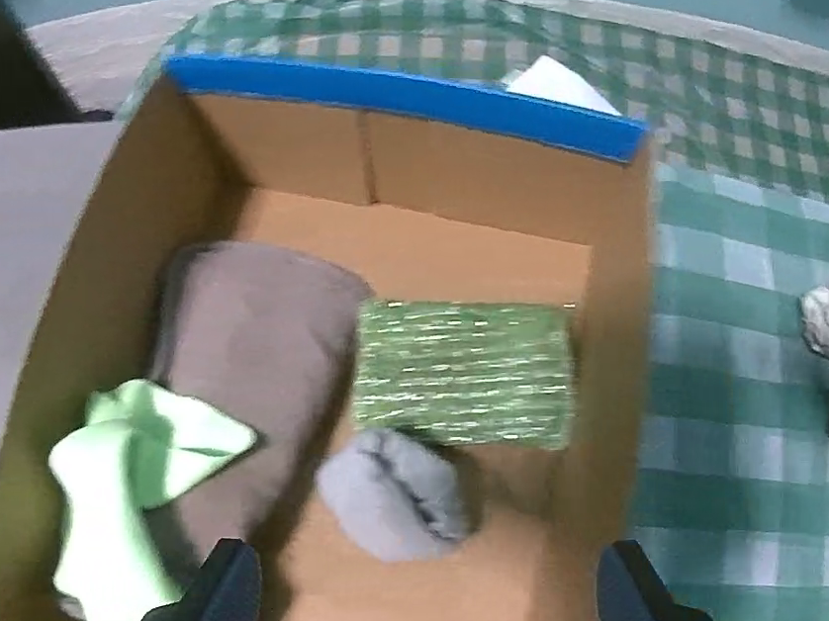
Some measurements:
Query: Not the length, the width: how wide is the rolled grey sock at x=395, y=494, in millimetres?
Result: That'd be about 66 millimetres.
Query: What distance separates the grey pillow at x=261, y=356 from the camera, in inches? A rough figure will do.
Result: Depth: 11 inches.
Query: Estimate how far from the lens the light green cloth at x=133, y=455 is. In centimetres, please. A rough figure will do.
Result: Close to 23 centimetres.
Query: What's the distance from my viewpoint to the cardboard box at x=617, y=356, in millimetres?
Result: It's 229 millimetres away.
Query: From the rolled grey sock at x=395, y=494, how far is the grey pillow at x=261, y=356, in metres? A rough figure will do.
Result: Best guess: 0.09 metres.
